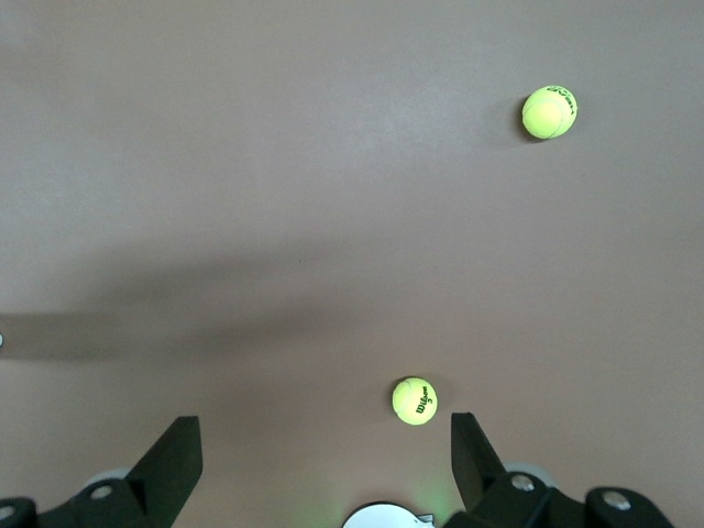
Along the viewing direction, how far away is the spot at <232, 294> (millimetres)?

652 mm.

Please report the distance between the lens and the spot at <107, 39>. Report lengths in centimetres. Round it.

57 cm.

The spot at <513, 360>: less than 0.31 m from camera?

No.

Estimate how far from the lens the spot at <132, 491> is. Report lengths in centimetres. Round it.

11 cm.

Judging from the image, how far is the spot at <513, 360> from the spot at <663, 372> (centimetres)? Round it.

25 cm.

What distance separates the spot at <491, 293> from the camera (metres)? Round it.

0.65 m.

